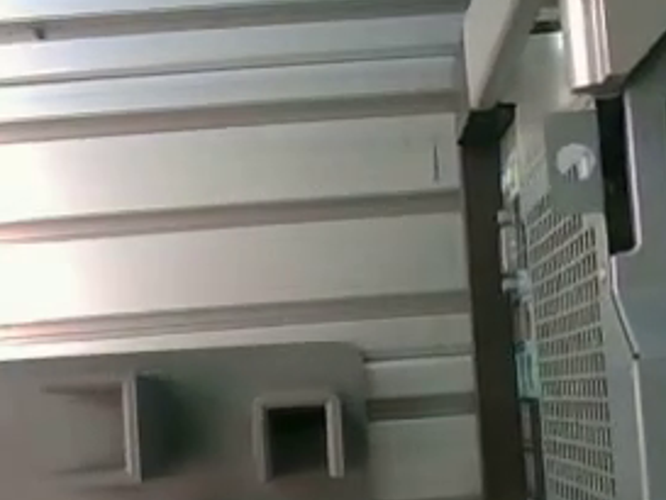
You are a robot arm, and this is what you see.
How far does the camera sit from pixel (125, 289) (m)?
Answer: approx. 0.379 metres
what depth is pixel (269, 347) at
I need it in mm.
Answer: approx. 369 millimetres
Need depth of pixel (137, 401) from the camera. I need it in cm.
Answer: approx. 33.1 centimetres
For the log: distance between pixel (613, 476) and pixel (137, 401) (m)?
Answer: approx. 0.171 metres
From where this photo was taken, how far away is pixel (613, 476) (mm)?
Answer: approx. 227 millimetres
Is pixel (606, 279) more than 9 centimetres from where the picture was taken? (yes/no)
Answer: yes
